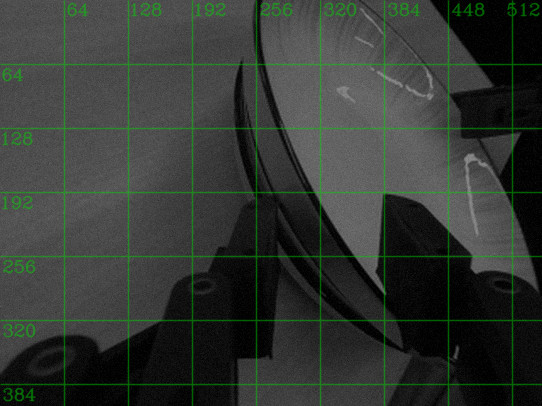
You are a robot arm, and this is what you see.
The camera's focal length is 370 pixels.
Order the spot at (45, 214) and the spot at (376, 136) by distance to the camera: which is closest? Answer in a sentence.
The spot at (45, 214) is closest.
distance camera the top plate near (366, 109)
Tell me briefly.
8.5 in, roughly.
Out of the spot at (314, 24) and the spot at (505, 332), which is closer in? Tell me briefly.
Should be the spot at (505, 332).
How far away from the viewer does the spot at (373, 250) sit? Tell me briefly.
Roughly 6.8 in.
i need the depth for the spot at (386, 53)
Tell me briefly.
8.5 in, roughly.
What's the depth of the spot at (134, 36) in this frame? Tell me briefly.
About 6.7 in.
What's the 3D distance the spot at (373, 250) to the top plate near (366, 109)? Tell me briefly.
3.6 in or so.
